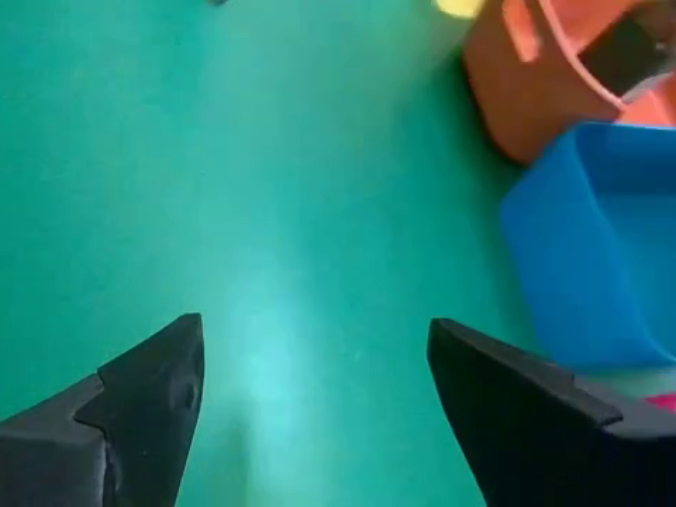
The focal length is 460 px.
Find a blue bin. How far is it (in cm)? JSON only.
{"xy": [654, 258], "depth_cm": 30.5}
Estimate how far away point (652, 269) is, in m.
0.301
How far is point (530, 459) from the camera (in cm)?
7.1
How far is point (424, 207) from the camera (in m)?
0.277
